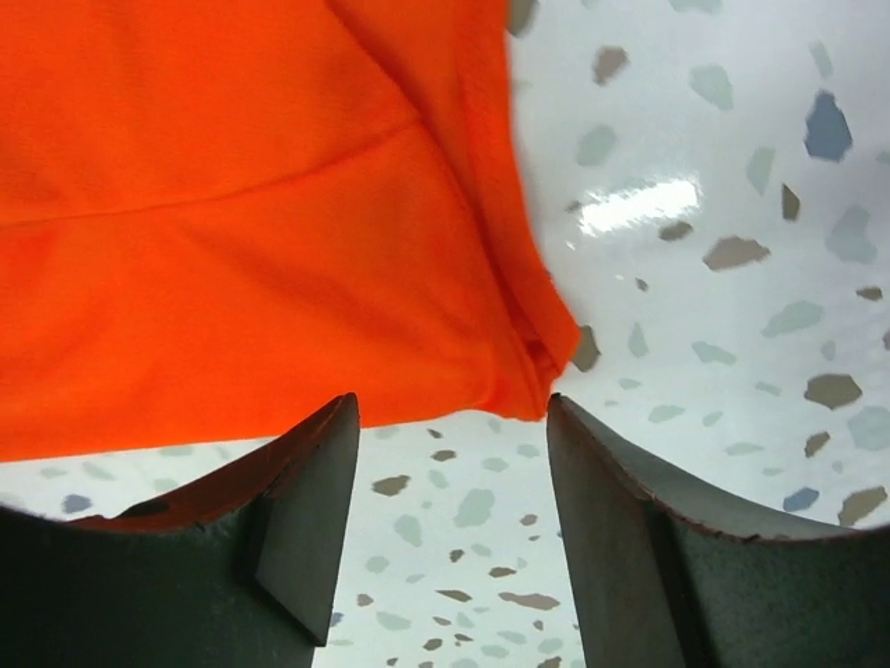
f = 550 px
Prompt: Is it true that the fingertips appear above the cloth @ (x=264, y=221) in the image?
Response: No

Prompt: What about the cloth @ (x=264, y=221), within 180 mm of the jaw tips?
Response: Yes

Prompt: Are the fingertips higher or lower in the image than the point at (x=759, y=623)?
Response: Higher

